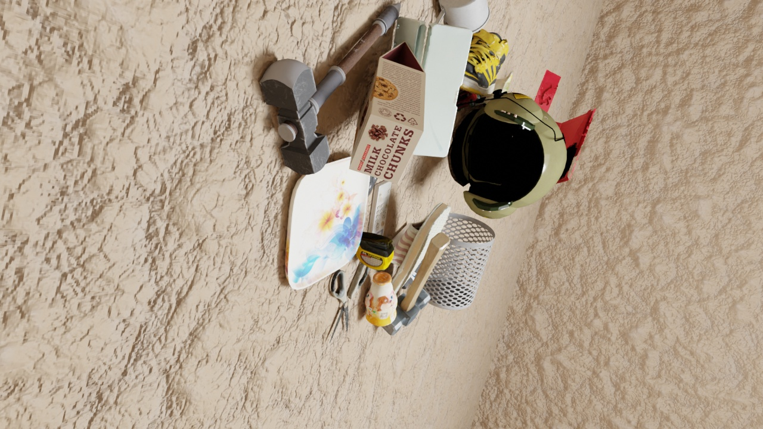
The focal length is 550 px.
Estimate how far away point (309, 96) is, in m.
0.702
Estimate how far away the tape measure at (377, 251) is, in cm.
95.4
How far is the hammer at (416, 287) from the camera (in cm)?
107.2
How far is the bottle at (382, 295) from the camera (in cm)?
105.3
